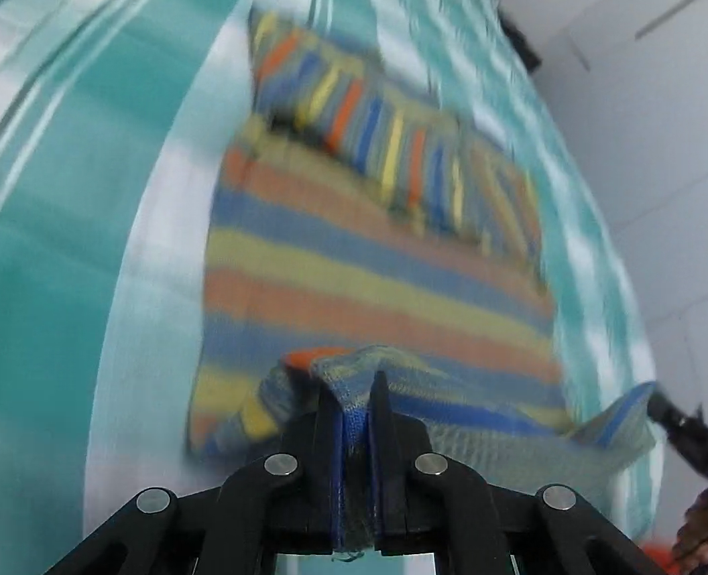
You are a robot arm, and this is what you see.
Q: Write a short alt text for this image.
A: A black gripper pinching a colourful striped cloth on green and white striped fabric.
Q: distance camera the point at (355, 262)
Answer in mm. Answer in JSON.
A: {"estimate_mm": 280}
Q: Say the depth of the bed at (20, 235). Answer in mm. Answer in JSON.
A: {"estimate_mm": 145}
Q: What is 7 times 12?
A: 84
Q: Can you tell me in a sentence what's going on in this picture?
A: A black gripper holds the edge of a multicoloured striped cloth that lies partly folded on a green and white striped surface, while another dark gripper at the right also seems to hold a corner.
Q: Please report the distance between the lens and the spot at pixel (80, 68). Answer in mm. Answer in JSON.
A: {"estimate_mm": 194}
Q: Give me the depth of the spot at pixel (330, 476). Answer in mm. Answer in JSON.
A: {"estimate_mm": 78}
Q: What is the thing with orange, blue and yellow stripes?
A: It is a piece of striped cloth, partly folded over.
